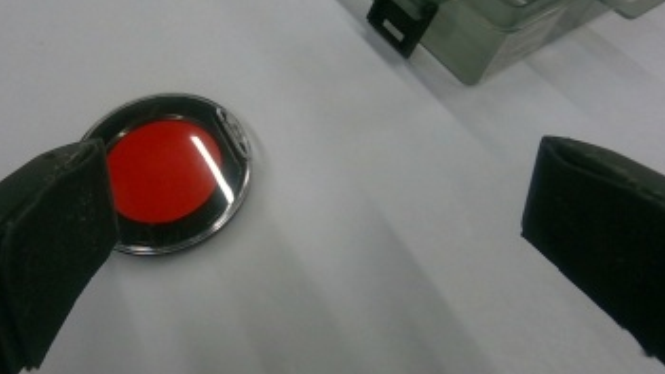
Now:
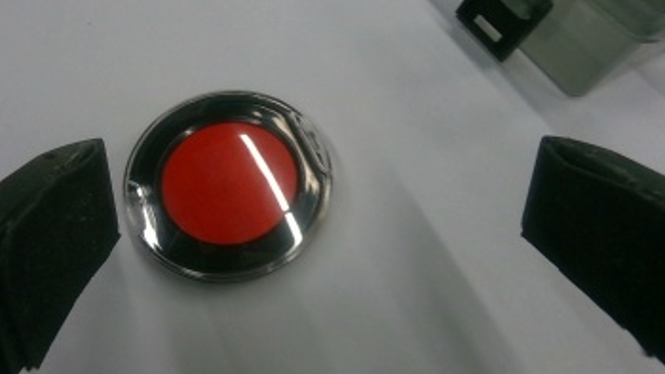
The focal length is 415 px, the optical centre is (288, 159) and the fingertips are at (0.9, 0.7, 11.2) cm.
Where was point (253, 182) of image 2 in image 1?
[185, 169]
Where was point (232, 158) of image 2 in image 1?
[166, 151]
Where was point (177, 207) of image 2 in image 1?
[117, 195]
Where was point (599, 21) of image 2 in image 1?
[475, 18]
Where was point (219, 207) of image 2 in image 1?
[154, 192]
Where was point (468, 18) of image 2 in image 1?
[377, 22]
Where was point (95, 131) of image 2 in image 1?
[44, 137]
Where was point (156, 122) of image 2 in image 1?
[97, 124]
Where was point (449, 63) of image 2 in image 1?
[362, 62]
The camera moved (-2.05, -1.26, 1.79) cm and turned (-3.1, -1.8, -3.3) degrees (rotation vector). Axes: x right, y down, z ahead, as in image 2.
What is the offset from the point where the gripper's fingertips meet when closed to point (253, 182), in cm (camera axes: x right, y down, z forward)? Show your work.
Same point in image 1: (185, 169)
Lens distortion: small
With the camera's turn undone = (185, 169) rotated by (3.1, 1.8, 3.3) degrees = (199, 141)
Disparity in x = 199 - 253 = -54 px
Pixels from centre = 199 - 288 = -89 px
Depth = (focal length * move right - pixels from centre * move ahead) / disparity = (415 * (-2.05) - (-89) * 1.79) / (-54) = (-850.75 - (-159.31)) / (-54) = -691.44 / (-54) = 12.8 cm
Right of the camera = (x - centre x) * depth / focal length = (253 - 288) * 12.8 / 415 = -1.1 cm
Down from the camera = (y - centre y) * depth / focal length = (182 - 159) * 12.8 / 415 = 0.7 cm
From the fingertips = (right, down, depth) - fingertips = (-1.1, 0.7, 12.8) - (0.9, 0.7, 11.2) = (-2.0, 0.0, 1.6) cm
Would closing now pinch that exact spot? maybe
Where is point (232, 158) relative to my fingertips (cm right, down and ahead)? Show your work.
Same point in image 1: (166, 151)
Lens distortion: small
With the camera's turn undone = (166, 151) rotated by (3.1, 1.8, 3.3) degrees = (181, 122)
Disparity in x = 181 - 232 = -51 px
Pixels from centre = 181 - 288 = -107 px
Depth = (focal length * move right - pixels from centre * move ahead) / disparity = (415 * (-2.05) - (-107) * 1.79) / (-51) = (-850.75 - (-191.53)) / (-51) = -659.22 / (-51) = 12.9 cm
Right of the camera = (x - centre x) * depth / focal length = (232 - 288) * 12.9 / 415 = -1.7 cm
Down from the camera = (y - centre y) * depth / focal length = (158 - 159) * 12.9 / 415 = 0.0 cm
From the fingertips = (right, down, depth) - fingertips = (-1.7, 0.0, 12.9) - (0.9, 0.7, 11.2) = (-2.6, -0.7, 1.7) cm
Would closing now pinch that exact spot? no
